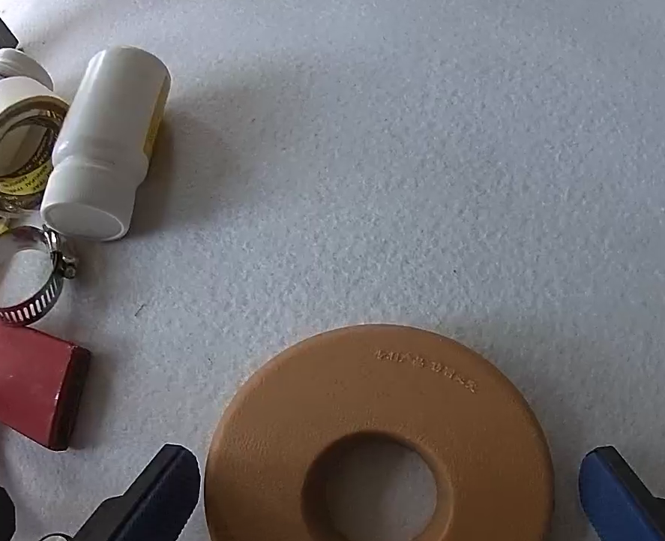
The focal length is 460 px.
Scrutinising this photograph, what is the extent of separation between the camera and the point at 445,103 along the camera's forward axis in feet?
0.49

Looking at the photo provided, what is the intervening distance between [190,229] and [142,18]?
14.1cm

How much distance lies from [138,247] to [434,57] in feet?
0.41

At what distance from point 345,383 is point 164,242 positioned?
79 millimetres

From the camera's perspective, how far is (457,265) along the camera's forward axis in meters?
0.13

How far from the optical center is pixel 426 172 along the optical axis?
14.1 centimetres

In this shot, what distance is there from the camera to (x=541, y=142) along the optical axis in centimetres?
14.0

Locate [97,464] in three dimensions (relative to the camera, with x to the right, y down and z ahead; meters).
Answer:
(-0.074, 0.056, 0.120)

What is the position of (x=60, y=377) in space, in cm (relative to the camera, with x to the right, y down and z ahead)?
(-8.4, 3.0, 12.0)

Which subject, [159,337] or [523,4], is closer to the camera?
[159,337]

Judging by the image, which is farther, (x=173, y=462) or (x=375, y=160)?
(x=375, y=160)

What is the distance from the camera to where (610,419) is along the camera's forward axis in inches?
4.14

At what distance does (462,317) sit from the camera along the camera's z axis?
122 millimetres

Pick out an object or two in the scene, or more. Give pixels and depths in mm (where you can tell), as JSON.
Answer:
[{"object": "ring", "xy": [381, 491]}, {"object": "worktop", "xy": [497, 142], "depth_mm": 142}]

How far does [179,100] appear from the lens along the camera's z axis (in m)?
0.17

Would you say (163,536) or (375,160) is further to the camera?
(375,160)

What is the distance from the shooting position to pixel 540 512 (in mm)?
86

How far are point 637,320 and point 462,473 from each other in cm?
7.2
